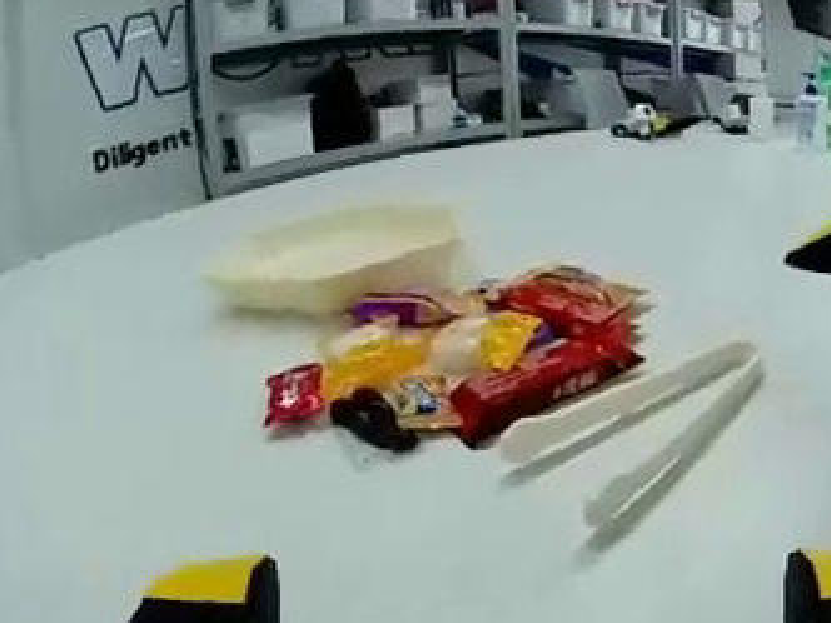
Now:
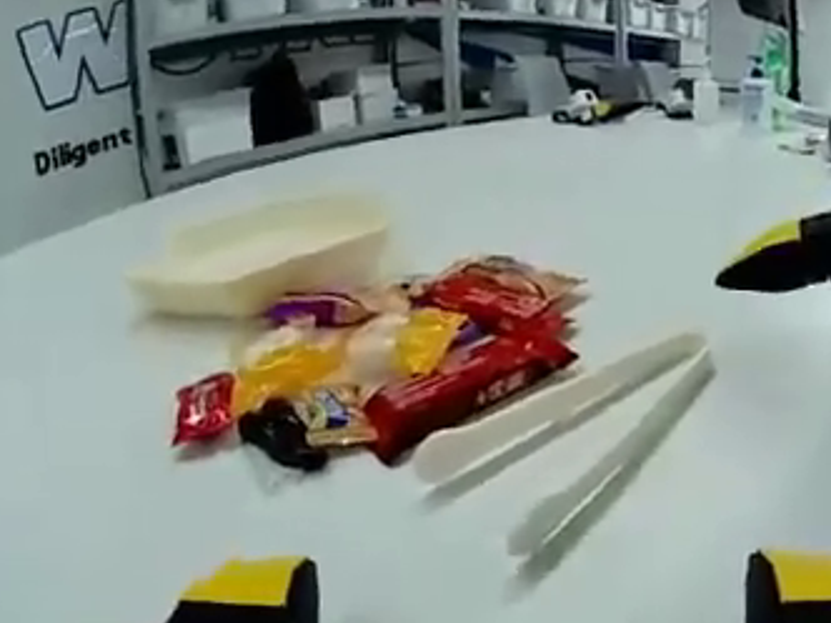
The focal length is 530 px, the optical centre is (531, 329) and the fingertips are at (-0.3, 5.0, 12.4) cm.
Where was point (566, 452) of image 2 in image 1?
[633, 442]
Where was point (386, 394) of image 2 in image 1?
[471, 386]
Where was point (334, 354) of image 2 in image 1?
[420, 349]
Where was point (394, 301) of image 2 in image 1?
[472, 304]
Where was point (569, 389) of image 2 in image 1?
[636, 387]
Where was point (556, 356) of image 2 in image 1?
[624, 358]
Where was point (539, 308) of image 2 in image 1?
[607, 315]
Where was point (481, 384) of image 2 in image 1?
[557, 380]
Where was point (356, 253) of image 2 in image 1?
[430, 258]
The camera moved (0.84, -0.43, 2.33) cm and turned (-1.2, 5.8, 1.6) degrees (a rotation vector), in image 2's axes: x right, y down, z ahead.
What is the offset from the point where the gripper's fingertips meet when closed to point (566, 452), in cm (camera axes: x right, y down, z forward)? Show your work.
In image 1: (633, 442)
Lens distortion: small
Without the rotation = (633, 442) rotated by (1.2, -5.8, -1.6) degrees = (581, 427)
Disparity in y = 427 - 452 = -25 px
Pixels from centre = 427 - 329 = 98 px
Depth = (focal length × move down - pixels from centre × move ahead) / disparity = (530 × (-0.43) - 98 × 2.33) / (-25) = (-227.9 - 228.34) / (-25) = -456.24 / (-25) = 18.2 cm
Right of the camera = (x - centre x) × depth / focal length = (566 - 531) × 18.2 / 530 = 1.2 cm
Down from the camera = (y - centre y) × depth / focal length = (452 - 329) × 18.2 / 530 = 4.2 cm
From the fingertips = (right, down, depth) - fingertips = (1.2, 4.2, 18.2) - (-0.3, 5.0, 12.4) = (1.5, -0.8, 5.8) cm
Between the fingers? no
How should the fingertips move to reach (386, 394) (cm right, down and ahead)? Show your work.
In image 1: (471, 386)
Lens distortion: too large to triangulate
Depth by eye ≈ 20.2 cm
Right of the camera ≈ -5.7 cm
Down from the camera ≈ 2.5 cm
From the fingertips = (right, down, depth) - fingertips = (-5.7, 2.5, 20.2) - (-0.3, 5.0, 12.4) = (-5.4, -2.5, 7.8) cm
Between the fingers? no
